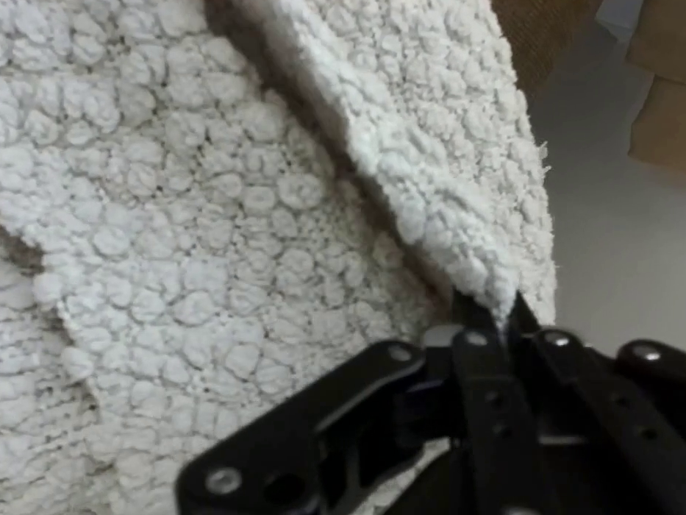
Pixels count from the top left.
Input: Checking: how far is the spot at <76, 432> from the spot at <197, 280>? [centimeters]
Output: Close to 5.1 centimeters.
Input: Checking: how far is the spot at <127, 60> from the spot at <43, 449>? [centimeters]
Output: Close to 10.8 centimeters.
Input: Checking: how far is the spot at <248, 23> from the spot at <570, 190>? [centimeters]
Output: Close to 59.3 centimeters.
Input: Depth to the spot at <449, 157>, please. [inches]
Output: The spot at <449, 157> sits about 7.9 inches away.
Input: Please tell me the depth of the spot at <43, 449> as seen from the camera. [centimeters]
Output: Roughly 14.9 centimeters.
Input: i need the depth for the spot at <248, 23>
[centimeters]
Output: About 15.9 centimeters.
